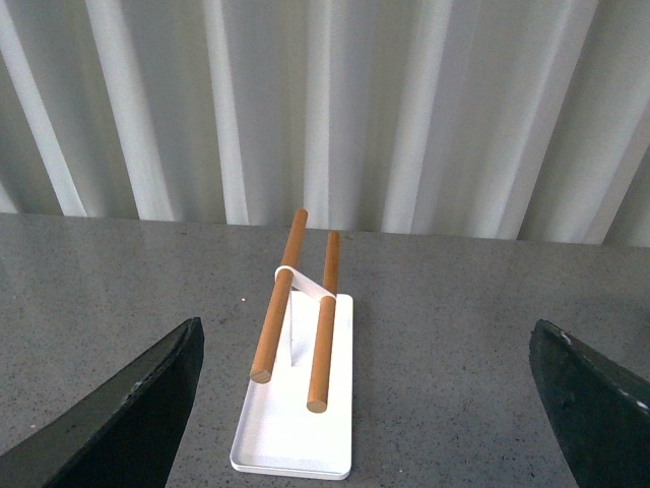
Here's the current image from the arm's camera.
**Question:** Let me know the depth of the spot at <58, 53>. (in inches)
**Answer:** 23.2 in

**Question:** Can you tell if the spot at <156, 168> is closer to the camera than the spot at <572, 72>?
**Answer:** no

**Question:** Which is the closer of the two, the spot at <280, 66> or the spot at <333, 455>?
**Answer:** the spot at <333, 455>

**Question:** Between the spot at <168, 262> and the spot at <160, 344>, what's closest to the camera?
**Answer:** the spot at <160, 344>

